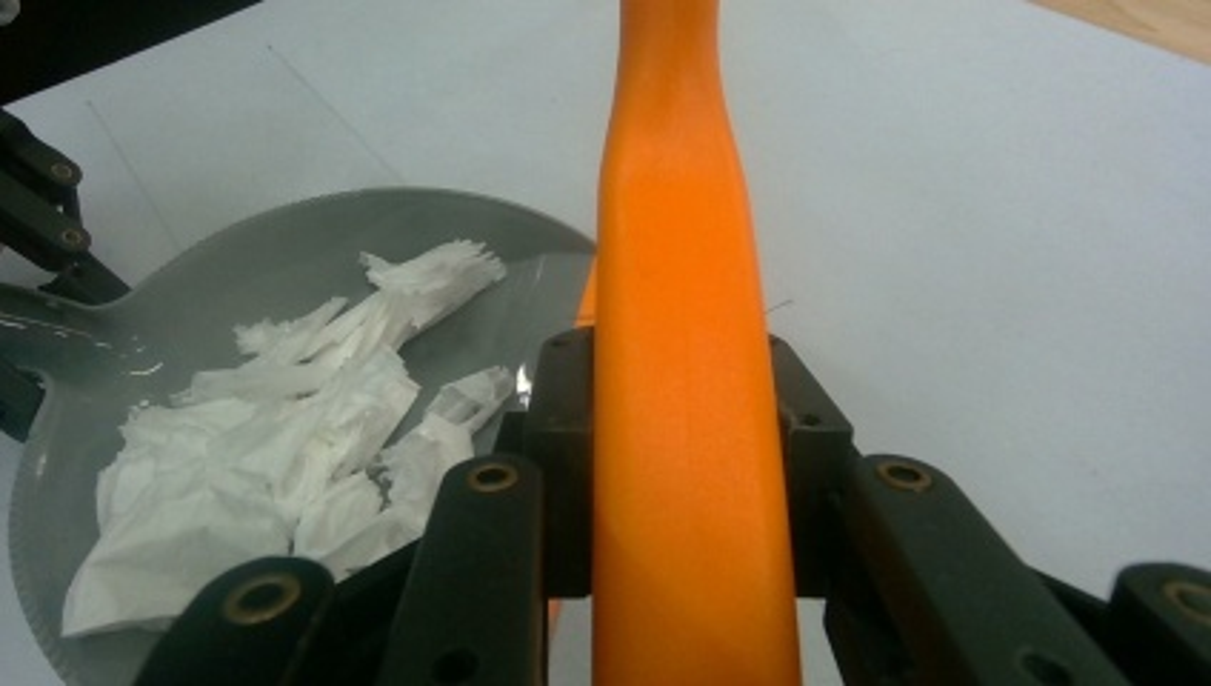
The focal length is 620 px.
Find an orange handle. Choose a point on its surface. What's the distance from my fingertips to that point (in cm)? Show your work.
Where the fingertips would meet: pixel (653, 378), depth ≈ 11.2 cm
Orange handle: pixel (692, 535), depth ≈ 7.0 cm
Forward = object depth - fingertip depth = 7.0 - 11.2 = -4.2 cm
Right of the fingertips ≈ 0.1 cm
Down from the fingertips ≈ 1.5 cm
Total distance = √(forward² + right² + down²) = √((-4.2)² + 0.1² + 1.5²) = 4.5 cm
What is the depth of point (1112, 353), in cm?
20.1
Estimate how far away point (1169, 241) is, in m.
0.224
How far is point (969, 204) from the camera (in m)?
0.241
